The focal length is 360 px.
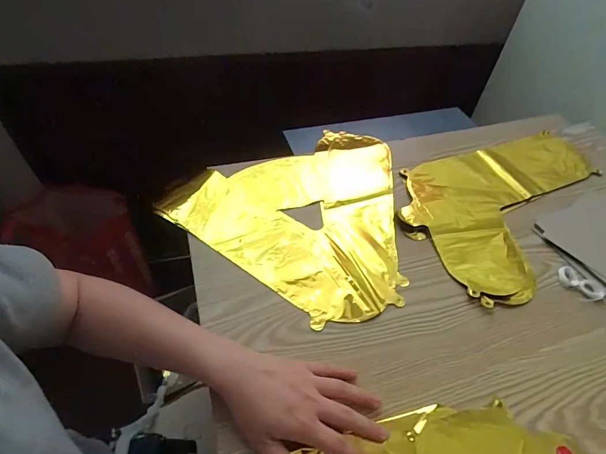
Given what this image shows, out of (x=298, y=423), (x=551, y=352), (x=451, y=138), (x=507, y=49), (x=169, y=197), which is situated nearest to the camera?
(x=298, y=423)

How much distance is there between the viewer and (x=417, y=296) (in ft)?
1.446

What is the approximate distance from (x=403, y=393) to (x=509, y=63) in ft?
3.034

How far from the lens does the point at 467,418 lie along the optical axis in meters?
0.350

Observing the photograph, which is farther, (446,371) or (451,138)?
(451,138)

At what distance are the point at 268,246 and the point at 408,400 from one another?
24.3 centimetres

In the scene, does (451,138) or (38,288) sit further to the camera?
(451,138)

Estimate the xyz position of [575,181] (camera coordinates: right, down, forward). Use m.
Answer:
(0.468, -0.079, 0.612)

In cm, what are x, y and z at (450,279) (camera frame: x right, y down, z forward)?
(18.9, 6.8, 45.8)

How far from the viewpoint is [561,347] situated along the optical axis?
16.15 inches

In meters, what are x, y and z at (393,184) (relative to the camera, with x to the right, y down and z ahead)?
(0.145, -0.069, 0.571)

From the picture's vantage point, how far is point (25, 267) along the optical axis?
0.997ft

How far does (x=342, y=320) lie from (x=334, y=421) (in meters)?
0.116

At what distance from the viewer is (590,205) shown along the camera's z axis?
1.849 feet

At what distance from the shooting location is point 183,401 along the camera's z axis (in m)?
0.619

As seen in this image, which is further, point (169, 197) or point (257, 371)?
point (169, 197)

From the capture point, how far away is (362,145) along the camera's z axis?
64.6cm

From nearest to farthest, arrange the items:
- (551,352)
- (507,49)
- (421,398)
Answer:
(421,398) < (551,352) < (507,49)

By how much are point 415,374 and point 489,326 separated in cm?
11.7

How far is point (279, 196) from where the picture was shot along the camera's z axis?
21.31 inches

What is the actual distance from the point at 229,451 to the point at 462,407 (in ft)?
0.753

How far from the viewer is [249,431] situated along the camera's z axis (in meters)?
0.305

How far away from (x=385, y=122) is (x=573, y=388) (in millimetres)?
547
